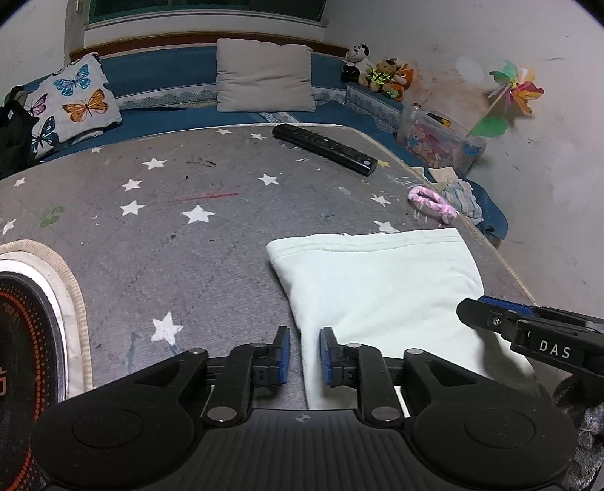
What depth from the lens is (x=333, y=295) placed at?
0.188 meters

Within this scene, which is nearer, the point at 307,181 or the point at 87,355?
the point at 87,355

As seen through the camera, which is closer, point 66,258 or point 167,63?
point 66,258

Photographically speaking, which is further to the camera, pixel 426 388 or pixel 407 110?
pixel 407 110

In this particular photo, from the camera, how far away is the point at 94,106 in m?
0.890

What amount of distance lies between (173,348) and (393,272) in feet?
0.540

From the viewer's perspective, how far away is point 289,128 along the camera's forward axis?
1.279ft

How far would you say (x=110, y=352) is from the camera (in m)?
0.144

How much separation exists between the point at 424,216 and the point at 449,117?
1.403 m

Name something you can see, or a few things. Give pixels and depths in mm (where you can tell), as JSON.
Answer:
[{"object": "grey star-patterned mat", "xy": [170, 234], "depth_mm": 223}, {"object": "round patterned rug", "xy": [22, 340]}, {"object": "pink braided band", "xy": [432, 202]}, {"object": "black remote", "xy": [325, 149], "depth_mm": 372}, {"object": "pale mint garment", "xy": [378, 287], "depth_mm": 197}]

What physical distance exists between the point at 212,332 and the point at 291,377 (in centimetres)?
5.9

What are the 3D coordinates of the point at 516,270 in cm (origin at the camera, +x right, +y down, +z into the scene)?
(111.9, 3.4, 116.9)

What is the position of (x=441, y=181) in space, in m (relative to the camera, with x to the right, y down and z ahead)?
(0.611, -0.369, 1.108)

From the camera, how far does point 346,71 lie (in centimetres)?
159.7

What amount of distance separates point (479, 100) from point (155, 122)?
1669 millimetres

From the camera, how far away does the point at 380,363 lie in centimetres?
9.1

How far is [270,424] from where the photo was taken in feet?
0.190

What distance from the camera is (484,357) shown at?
174 millimetres
